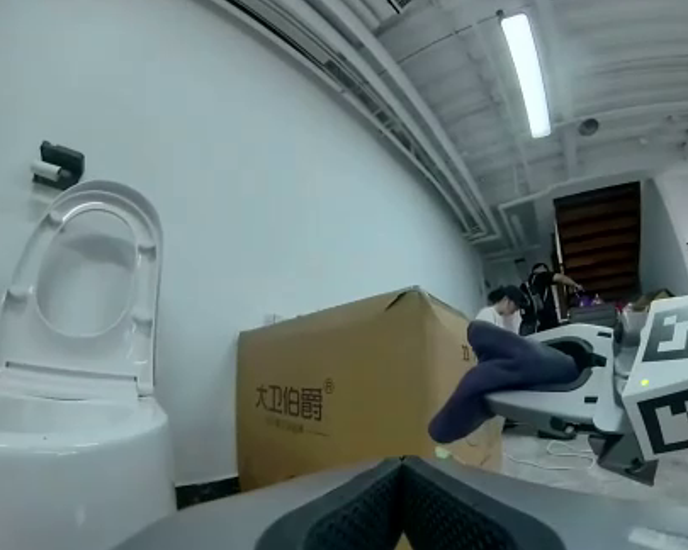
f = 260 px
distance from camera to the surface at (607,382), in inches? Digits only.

4.2

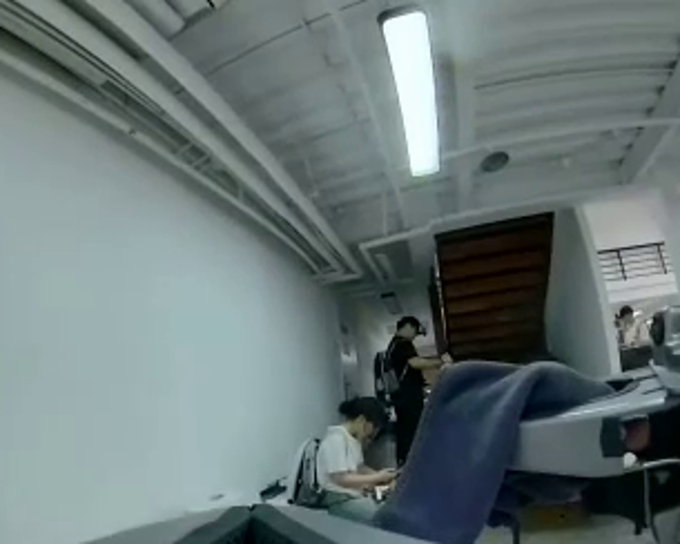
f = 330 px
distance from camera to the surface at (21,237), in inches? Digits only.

32.5

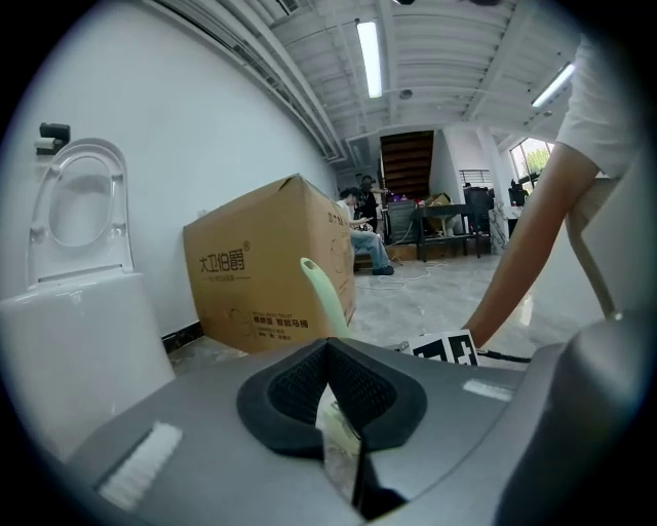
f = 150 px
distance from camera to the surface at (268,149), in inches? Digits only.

55.1

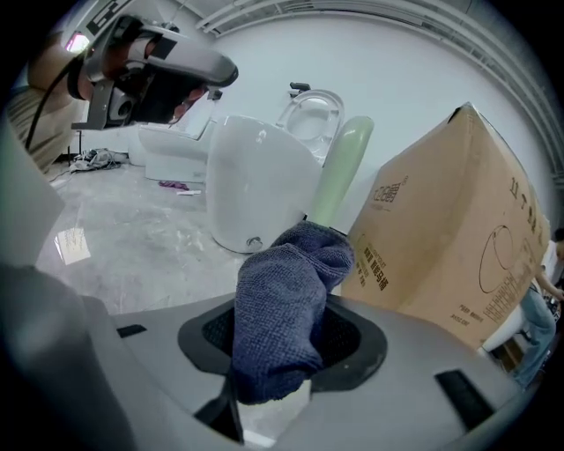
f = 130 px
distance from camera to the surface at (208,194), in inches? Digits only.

15.8

